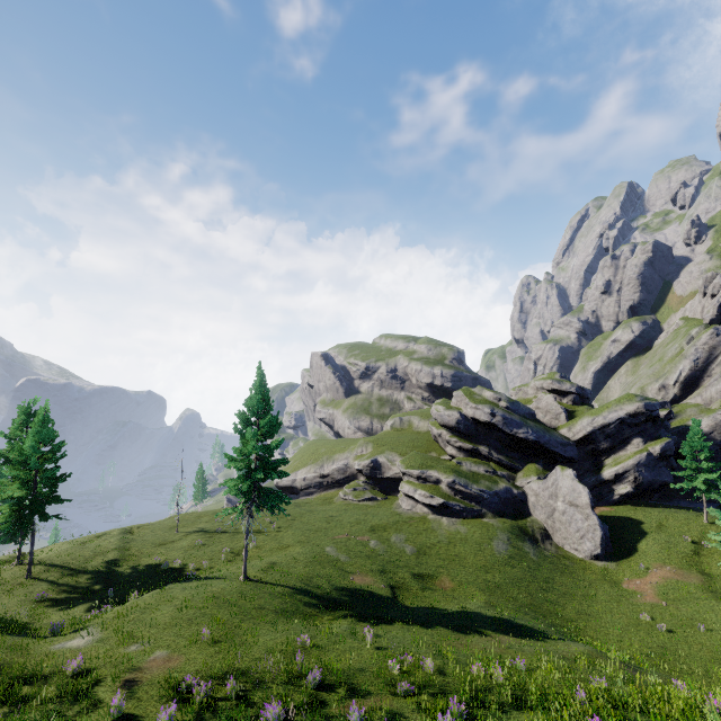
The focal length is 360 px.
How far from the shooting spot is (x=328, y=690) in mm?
14547

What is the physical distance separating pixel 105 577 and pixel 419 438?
41.5 m

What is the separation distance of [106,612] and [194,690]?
9593mm

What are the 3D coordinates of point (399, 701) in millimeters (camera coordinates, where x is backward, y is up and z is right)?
(-14227, -13449, 1534)

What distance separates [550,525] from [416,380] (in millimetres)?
38882

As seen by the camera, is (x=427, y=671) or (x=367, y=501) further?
(x=367, y=501)

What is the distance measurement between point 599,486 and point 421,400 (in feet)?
117

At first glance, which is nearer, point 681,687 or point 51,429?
point 681,687

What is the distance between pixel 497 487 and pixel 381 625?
26.6 metres

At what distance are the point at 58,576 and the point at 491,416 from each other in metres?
46.1

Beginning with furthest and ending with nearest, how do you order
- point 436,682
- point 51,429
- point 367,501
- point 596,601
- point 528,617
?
point 367,501
point 596,601
point 51,429
point 528,617
point 436,682

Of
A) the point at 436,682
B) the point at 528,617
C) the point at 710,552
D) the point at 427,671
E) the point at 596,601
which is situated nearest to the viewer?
the point at 436,682

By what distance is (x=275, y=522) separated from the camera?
3878 centimetres

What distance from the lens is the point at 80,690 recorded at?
13891 millimetres

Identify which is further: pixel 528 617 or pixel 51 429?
pixel 51 429

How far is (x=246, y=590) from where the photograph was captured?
23.4 m

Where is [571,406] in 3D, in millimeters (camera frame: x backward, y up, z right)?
(-54375, -6882, 31860)

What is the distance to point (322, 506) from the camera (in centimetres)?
4716

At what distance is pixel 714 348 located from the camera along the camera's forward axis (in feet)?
191

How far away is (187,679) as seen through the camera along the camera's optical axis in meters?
14.4

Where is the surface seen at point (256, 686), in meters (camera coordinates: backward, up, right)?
(-14.67, -13.27, -4.24)

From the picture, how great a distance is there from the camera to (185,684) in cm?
1432

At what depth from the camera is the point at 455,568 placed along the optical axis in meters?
32.7
